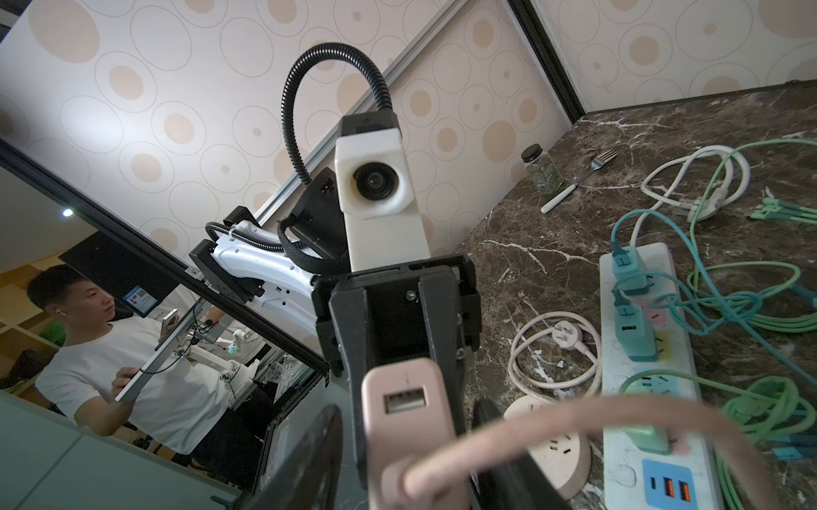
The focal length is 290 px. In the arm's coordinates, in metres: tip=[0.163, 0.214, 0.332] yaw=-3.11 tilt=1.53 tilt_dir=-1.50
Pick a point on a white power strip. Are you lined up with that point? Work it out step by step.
White power strip: pixel (645, 479)
Going straight down, the gripper lands at: (404, 414)
Offset right in the image ≈ 0.031 m
Offset up in the image ≈ 0.067 m (as if seen from straight overhead; perspective puts the point's pixel below the landing spot)
Image right, in the arm's axes = (cos(yaw), sin(yaw)) = (cos(-3.11), sin(-3.11)) = (-1.000, -0.032)
Image up, in the arm's axes = (-sin(yaw), cos(yaw)) = (0.032, -1.000)
Move = offset right · image right + offset up · image up = 0.031 · (-1.000, -0.032) + 0.067 · (0.032, -1.000) = (-0.029, -0.068) m
Goal = tip + move = (0.163, 0.214) + (-0.029, -0.068) = (0.134, 0.146) m
Distance to move = √((-0.029)² + (-0.068)²) = 0.074 m
Lined up (within 0.02 m)? 0.074 ≥ 0.02, so no
